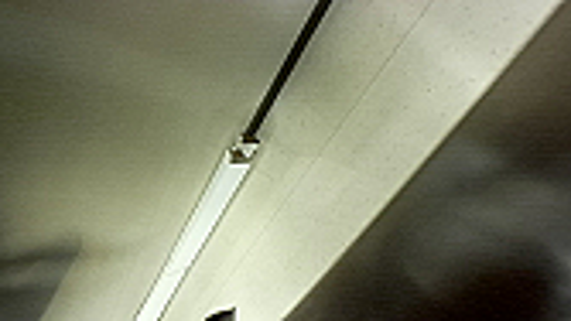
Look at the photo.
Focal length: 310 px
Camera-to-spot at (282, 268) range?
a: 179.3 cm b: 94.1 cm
b: 94.1 cm
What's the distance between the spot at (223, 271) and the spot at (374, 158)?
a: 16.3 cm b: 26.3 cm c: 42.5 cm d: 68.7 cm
d: 68.7 cm
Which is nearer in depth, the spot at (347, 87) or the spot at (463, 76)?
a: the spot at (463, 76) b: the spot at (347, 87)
a: the spot at (463, 76)
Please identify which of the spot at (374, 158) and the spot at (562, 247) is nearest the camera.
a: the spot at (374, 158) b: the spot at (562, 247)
b: the spot at (562, 247)
